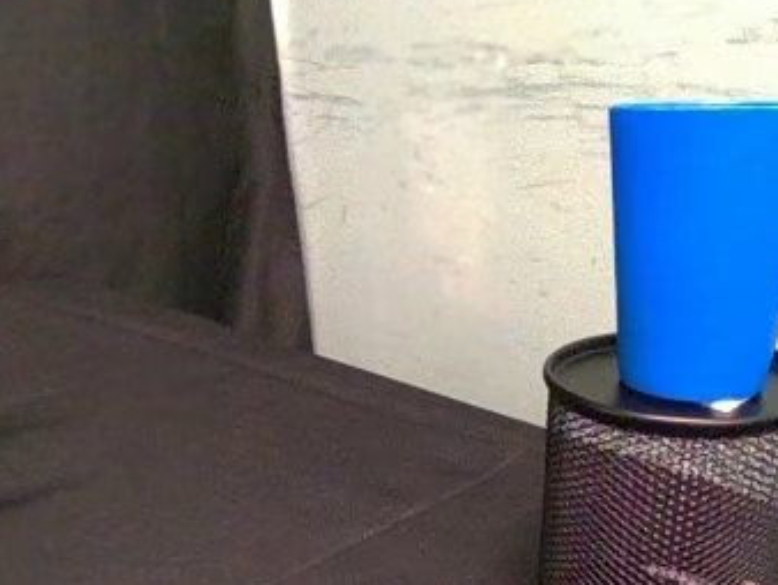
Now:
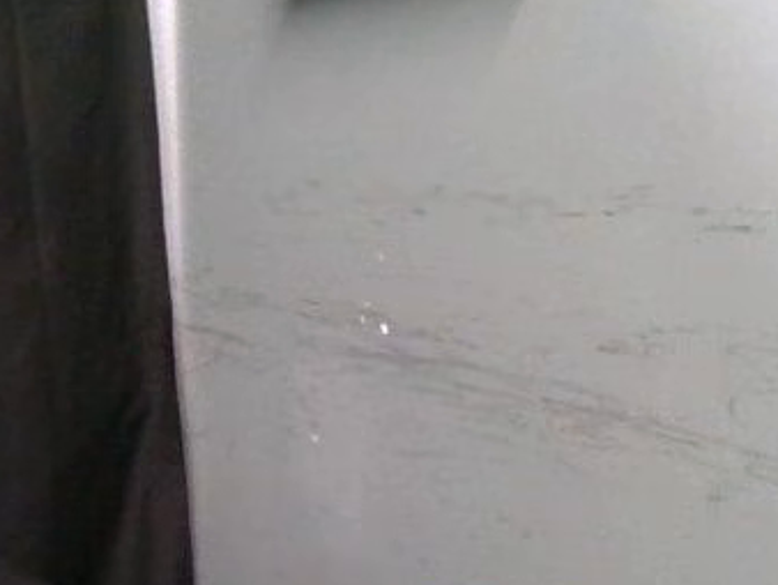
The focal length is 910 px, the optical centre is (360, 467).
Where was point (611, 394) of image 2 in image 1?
[740, 88]
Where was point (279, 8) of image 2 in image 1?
out of view
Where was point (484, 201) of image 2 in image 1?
out of view
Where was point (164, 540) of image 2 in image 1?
[282, 312]
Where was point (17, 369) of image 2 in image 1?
[140, 138]
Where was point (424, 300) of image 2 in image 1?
[543, 22]
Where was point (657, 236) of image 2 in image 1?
out of view
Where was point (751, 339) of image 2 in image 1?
out of view
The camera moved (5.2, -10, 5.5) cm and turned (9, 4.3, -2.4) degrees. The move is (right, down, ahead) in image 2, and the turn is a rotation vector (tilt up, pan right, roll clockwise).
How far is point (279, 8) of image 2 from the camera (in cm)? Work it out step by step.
Same point in image 1: out of view, so can't triangulate
Depth ~ 79.6 cm
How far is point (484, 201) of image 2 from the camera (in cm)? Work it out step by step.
Same point in image 1: out of view, so can't triangulate
Depth ~ 67.4 cm
